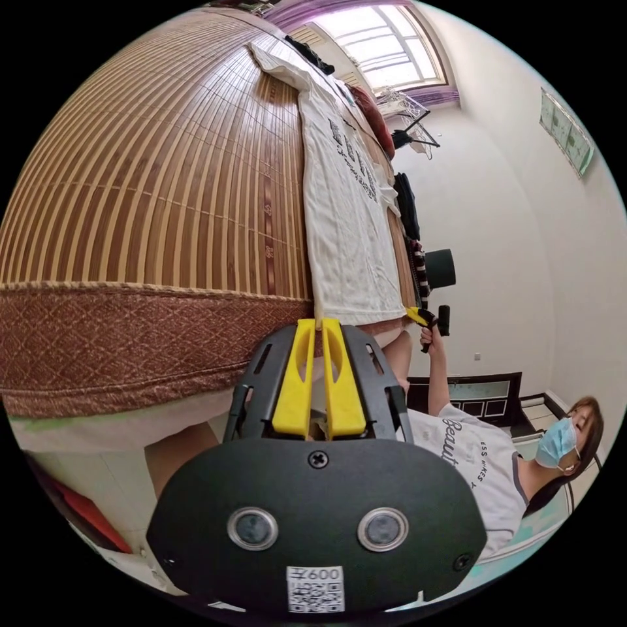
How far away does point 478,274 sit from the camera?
8.194ft

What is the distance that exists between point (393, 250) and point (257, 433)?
87.7cm

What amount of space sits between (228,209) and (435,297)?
3.620 meters

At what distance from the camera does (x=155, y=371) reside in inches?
3.39

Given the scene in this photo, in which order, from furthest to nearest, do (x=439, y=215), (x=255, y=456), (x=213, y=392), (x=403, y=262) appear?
(x=439, y=215) → (x=403, y=262) → (x=213, y=392) → (x=255, y=456)

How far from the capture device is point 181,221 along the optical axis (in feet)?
0.343

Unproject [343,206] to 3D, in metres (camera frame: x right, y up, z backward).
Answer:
(0.056, 0.241, -0.341)

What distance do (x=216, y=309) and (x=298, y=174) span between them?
0.825ft

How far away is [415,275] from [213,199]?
3.851 ft

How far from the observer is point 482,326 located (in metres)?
2.506

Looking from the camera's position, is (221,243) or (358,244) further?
(358,244)

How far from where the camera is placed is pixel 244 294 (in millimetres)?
152

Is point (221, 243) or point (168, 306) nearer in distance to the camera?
point (168, 306)

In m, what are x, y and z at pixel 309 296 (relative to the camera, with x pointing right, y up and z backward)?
(-0.009, 0.031, -0.235)

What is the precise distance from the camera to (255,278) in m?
0.165

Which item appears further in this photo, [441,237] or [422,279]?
[441,237]

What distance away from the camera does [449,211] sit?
2.663 metres

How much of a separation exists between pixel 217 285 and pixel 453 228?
406.3 centimetres

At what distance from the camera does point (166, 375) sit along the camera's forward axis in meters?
0.093

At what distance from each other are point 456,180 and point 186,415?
188.62 inches

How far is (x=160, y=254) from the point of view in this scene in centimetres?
9.3

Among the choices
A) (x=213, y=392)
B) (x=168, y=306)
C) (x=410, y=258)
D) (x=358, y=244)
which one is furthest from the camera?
(x=410, y=258)

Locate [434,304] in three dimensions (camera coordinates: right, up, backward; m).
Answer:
(2.143, 0.310, -2.958)
